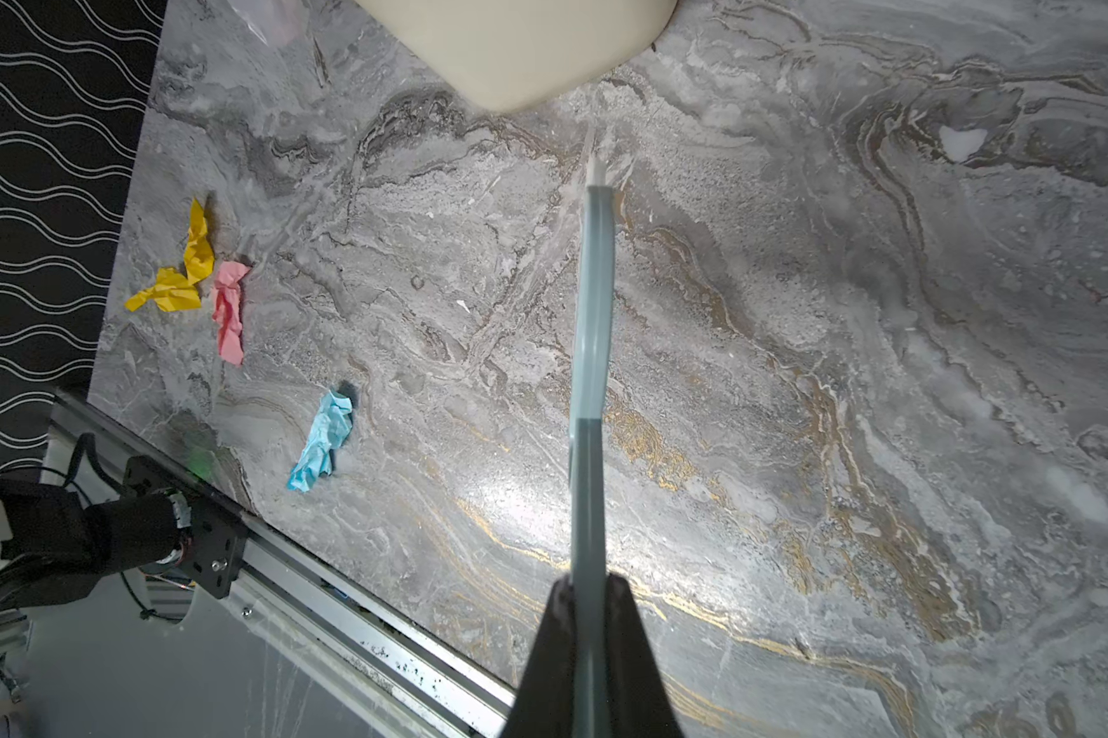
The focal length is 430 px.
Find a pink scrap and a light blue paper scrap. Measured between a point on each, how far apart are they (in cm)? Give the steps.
Pink scrap: at (226, 290), depth: about 43.4 cm
Light blue paper scrap: at (332, 423), depth: about 36.8 cm
Offset across the image: about 18.9 cm
Depth offset = 43.4 - 36.8 = 6.6 cm
Total distance = sqrt(offset across the image^2 + depth offset^2) = sqrt(18.9^2 + 6.6^2) = 20.0 cm
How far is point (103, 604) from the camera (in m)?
0.493
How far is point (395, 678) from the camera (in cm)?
35.0
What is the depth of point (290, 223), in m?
0.418
